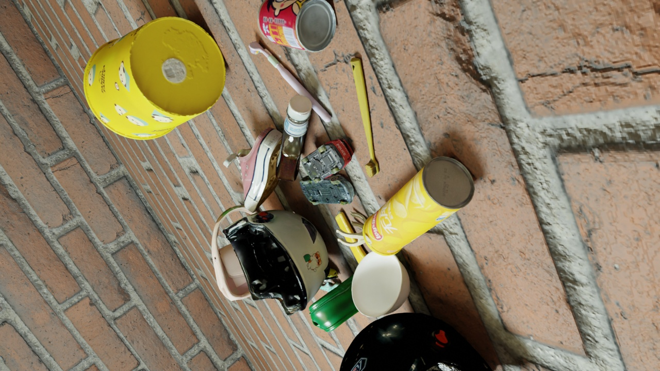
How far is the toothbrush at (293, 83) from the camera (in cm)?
76.3
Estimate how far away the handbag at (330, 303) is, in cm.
98.9
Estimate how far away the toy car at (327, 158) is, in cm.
78.4
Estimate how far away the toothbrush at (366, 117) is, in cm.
67.2
